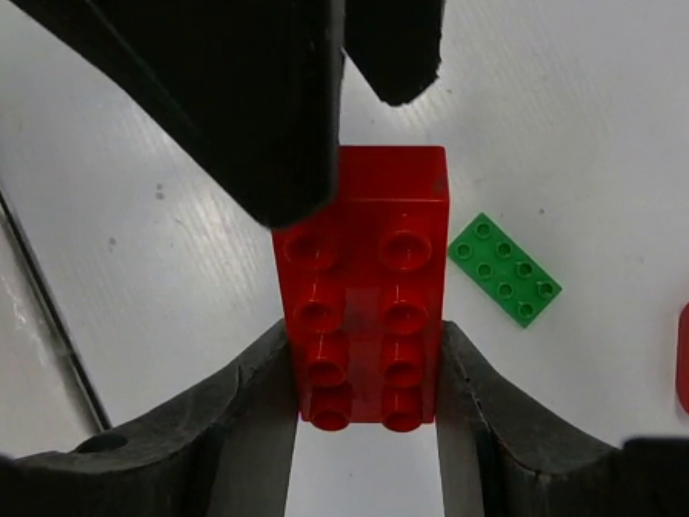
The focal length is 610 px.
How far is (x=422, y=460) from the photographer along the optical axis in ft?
1.133

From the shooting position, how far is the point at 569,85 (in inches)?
13.50

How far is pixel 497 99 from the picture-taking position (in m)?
0.347

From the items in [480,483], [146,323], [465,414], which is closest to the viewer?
[480,483]

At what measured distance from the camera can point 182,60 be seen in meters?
0.075

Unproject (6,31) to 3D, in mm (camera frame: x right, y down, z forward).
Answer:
(-203, -137, 376)

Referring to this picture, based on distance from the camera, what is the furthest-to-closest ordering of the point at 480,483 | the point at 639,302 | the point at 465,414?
the point at 639,302 → the point at 465,414 → the point at 480,483

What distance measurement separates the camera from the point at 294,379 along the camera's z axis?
135 mm

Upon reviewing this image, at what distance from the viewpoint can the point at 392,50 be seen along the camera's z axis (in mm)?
134

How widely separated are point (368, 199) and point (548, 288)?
10.18 inches

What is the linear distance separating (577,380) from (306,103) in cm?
31.1

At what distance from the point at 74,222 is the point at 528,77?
281mm

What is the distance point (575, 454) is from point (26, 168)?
381mm

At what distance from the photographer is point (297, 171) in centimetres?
8.0

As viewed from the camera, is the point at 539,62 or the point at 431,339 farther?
the point at 539,62

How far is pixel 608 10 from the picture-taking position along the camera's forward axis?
1.122ft

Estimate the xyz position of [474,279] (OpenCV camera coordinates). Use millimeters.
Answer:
(74, 12, 337)

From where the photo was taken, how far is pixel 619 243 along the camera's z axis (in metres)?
0.338

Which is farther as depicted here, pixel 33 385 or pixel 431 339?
pixel 33 385

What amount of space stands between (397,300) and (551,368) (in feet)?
0.851

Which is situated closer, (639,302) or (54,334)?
(639,302)

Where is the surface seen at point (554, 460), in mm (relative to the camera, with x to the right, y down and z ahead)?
(14, 13, 38)

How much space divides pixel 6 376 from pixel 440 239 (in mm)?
344
